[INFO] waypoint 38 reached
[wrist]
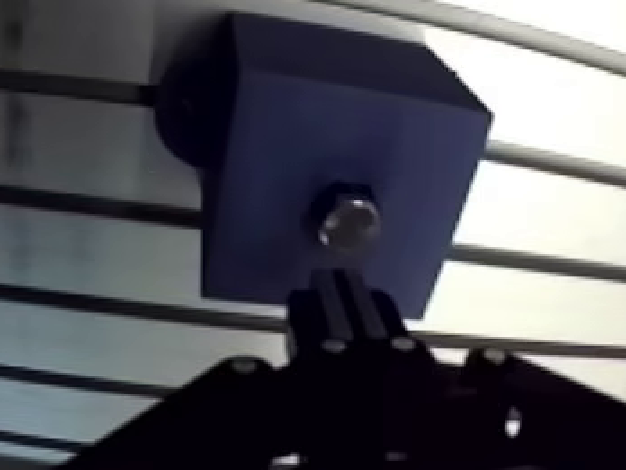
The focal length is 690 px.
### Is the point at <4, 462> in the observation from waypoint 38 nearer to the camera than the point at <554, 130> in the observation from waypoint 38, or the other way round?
the point at <554, 130> in the observation from waypoint 38

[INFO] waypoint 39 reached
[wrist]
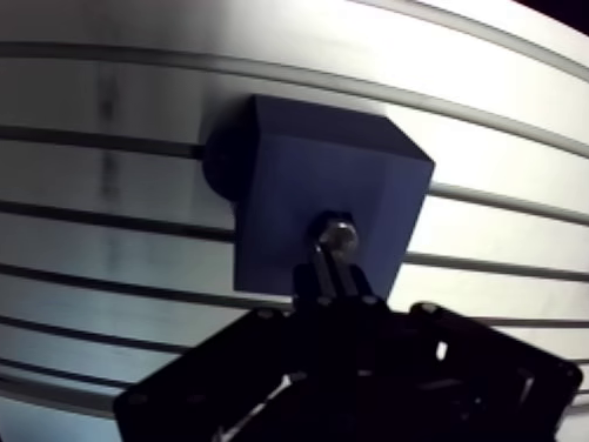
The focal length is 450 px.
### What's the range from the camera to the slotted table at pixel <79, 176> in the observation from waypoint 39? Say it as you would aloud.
twenty-four centimetres

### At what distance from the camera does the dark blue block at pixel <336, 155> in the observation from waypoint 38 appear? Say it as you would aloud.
nineteen centimetres

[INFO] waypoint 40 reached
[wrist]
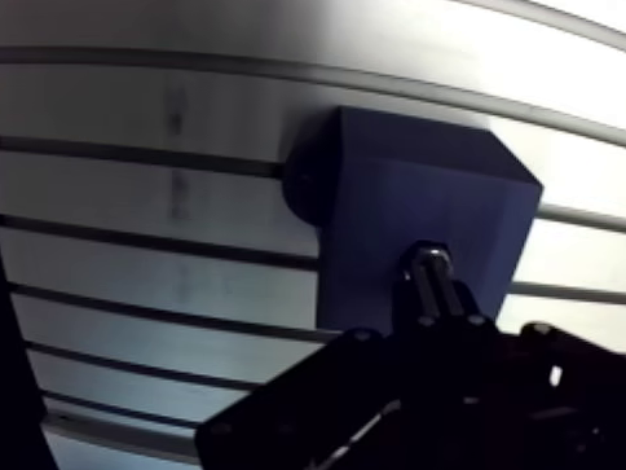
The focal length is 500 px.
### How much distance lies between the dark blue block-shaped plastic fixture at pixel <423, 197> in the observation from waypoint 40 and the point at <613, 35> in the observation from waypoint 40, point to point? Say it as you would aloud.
fifteen centimetres

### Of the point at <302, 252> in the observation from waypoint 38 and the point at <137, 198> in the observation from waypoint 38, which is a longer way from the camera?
the point at <137, 198> in the observation from waypoint 38

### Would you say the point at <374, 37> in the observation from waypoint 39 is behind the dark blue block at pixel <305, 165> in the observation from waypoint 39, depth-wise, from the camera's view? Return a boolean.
true

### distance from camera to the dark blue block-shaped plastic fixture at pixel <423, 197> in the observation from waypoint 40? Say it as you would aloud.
seventeen centimetres

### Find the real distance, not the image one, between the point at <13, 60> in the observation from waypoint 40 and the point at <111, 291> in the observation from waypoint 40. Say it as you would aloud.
fifteen centimetres

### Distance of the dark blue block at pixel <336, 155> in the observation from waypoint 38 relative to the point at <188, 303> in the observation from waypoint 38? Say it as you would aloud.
thirteen centimetres

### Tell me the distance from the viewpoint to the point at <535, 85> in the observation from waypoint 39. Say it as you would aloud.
twenty-four centimetres

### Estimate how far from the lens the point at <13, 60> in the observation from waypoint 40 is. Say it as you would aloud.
twenty-two centimetres

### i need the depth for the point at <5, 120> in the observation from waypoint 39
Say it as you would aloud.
twenty-one centimetres

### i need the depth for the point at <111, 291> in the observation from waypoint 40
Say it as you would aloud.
twenty-eight centimetres

